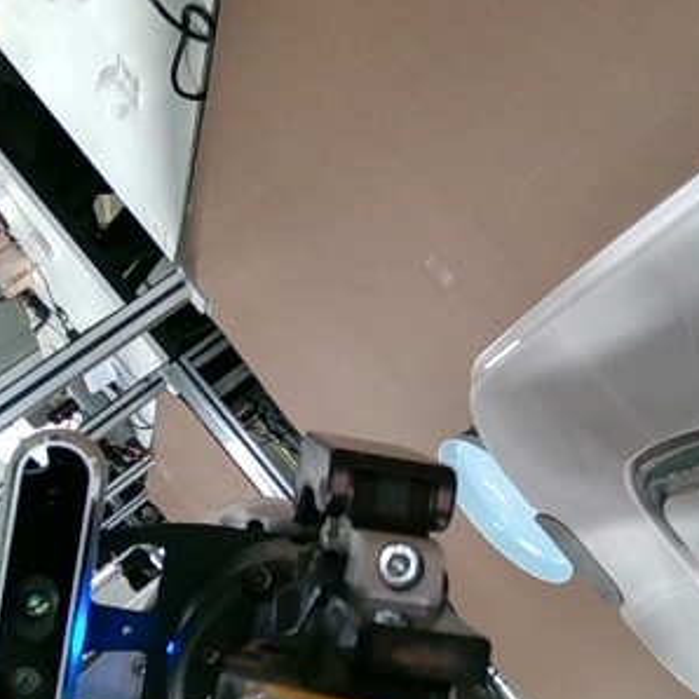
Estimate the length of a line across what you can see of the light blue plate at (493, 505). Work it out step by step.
Physical size ≈ 18.3 cm
Edge pixels: (443, 443), (557, 582)
Size in pixels = √((557 − 443)² + (582 − 443)²) = 180 px
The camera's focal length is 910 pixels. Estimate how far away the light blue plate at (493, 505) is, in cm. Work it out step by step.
Depth = focal length × physical size / size in pixels = 910 × 18.3 / 180 = 92.5 cm
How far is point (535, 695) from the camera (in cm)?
131.1
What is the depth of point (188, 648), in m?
0.24
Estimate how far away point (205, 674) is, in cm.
23.5
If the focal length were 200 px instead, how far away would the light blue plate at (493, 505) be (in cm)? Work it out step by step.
Depth = focal length × physical size / size in pixels = 200 × 18.3 / 180 = 20.3 cm
